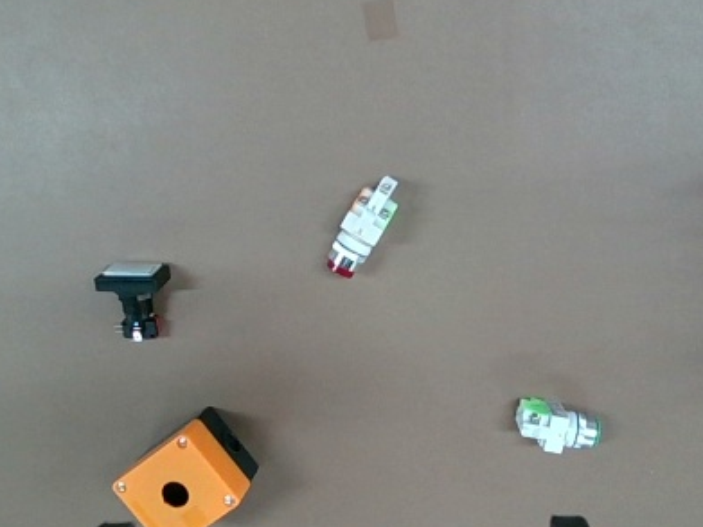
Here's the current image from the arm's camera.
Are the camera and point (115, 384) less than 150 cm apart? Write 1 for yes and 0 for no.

1

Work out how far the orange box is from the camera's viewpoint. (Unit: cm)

54.1 cm.

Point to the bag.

This photo doesn't show any bag.

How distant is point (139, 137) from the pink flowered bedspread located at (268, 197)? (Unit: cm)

I can't find the pink flowered bedspread in this picture.

